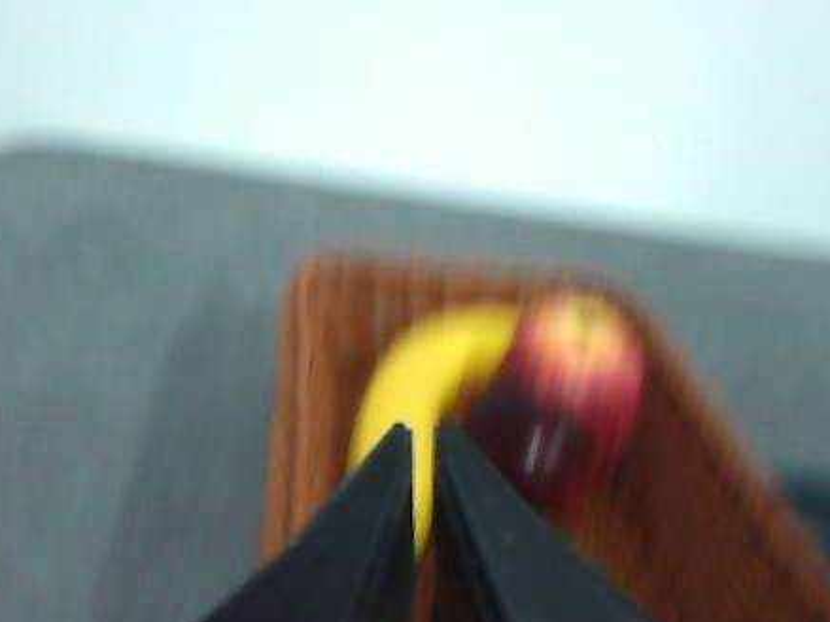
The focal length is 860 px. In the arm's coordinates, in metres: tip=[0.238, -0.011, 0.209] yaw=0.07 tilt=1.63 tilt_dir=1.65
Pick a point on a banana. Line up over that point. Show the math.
Banana: pixel (422, 363)
Where the gripper would land: below the picture
Error right in the picture ≈ 0.016 m
Error up in the picture ≈ 0.267 m
Picture right, in the arm's axes = (cos(yaw), sin(yaw)) = (cos(0.07), sin(0.07)) = (0.998, 0.070)
Picture up, in the arm's axes = (-sin(yaw), cos(yaw)) = (-0.070, 0.998)
Move = error right × picture right + error up × picture up = 0.016 × (0.998, 0.070) + 0.267 × (-0.070, 0.998) = (-0.003, 0.268) m
Target = tip + move = (0.238, -0.011) + (-0.003, 0.268) = (0.235, 0.257) m
Length of the move = √((-0.003)² + 0.268²) = 0.268 m
Lined up to begin with (within 0.02 m)? 0.268 ≥ 0.02, so no
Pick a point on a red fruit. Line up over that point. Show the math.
Red fruit: pixel (570, 382)
Where the gripper would land: below the picture
Error right in the picture ≈ 0.079 m
Error up in the picture ≈ 0.234 m
Picture right, in the arm's axes = (cos(yaw), sin(yaw)) = (cos(0.07), sin(0.07)) = (0.998, 0.070)
Picture up, in the arm's axes = (-sin(yaw), cos(yaw)) = (-0.070, 0.998)
Move = error right × picture right + error up × picture up = 0.079 × (0.998, 0.070) + 0.234 × (-0.070, 0.998) = (0.062, 0.239) m
Target = tip + move = (0.238, -0.011) + (0.062, 0.239) = (0.300, 0.228) m
Length of the move = √(0.062² + 0.239²) = 0.247 m
Lined up to begin with (within 0.02 m)? 0.247 ≥ 0.02, so no
